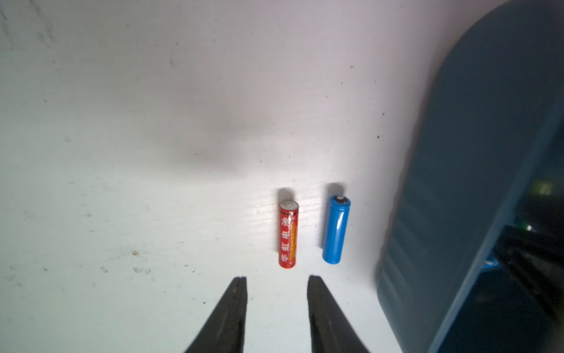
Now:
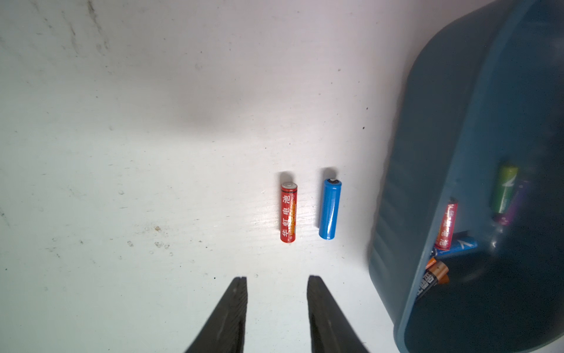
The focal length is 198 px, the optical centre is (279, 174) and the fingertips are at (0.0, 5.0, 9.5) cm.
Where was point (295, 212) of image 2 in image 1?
[295, 235]
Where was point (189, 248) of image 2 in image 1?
[174, 272]
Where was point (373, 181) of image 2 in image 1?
[386, 197]
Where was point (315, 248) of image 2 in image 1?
[318, 269]
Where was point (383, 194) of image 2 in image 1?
[398, 212]
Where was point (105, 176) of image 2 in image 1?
[67, 196]
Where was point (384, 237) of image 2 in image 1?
[397, 263]
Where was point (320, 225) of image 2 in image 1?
[324, 246]
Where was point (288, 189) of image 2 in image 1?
[288, 211]
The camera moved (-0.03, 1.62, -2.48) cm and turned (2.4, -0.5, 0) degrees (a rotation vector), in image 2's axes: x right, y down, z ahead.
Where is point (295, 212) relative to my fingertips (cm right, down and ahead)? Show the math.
In image 1: (295, 235)
Lens distortion: small
With the camera's turn undone = (295, 235) rotated by (-2.4, 0.5, 0) degrees = (297, 244)
Shift in y = 244 - 212 = 32 px
Pixels from centre = 244 - 174 = 70 px
Depth = (focal length × move down - pixels from centre × move ahead) / shift = (198 × 1.62 - 70 × (-2.48)) / 32 = (320.76 - (-173.6)) / 32 = 494.36 / 32 = 15.4 cm
Right of the camera ≈ 1.2 cm
Down from the camera ≈ 2.8 cm
From the fingertips = (right, down, depth) - fingertips = (1.2, 2.8, 15.4) - (0.0, 5.0, 9.5) = (1.2, -2.2, 5.9) cm
Between the fingers? no
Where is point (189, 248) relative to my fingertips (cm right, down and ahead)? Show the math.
In image 1: (174, 272)
Lens distortion: small
With the camera's turn undone = (174, 272) rotated by (-2.4, 0.5, 0) degrees = (174, 282)
Shift in y = 282 - 248 = 34 px
Pixels from centre = 282 - 174 = 108 px
Depth = (focal length × move down - pixels from centre × move ahead) / shift = (198 × 1.62 - 108 × (-2.48)) / 34 = (320.76 - (-267.84)) / 34 = 588.6 / 34 = 17.3 cm
Right of the camera ≈ -7.9 cm
Down from the camera ≈ 6.1 cm
From the fingertips = (right, down, depth) - fingertips = (-7.9, 6.1, 17.3) - (0.0, 5.0, 9.5) = (-7.9, 1.1, 7.8) cm
Between the fingers? no
